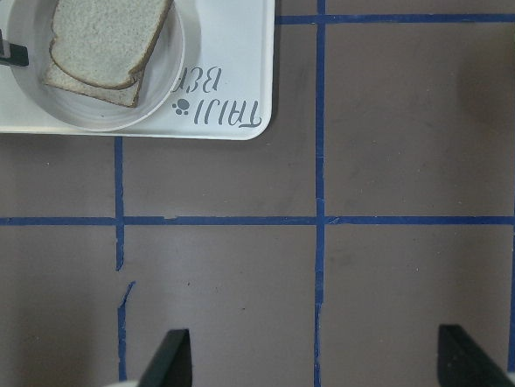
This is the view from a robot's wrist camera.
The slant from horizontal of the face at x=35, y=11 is 36°.
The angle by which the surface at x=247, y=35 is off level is 1°.
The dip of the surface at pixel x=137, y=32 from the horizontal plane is 6°.
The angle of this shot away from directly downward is 6°.
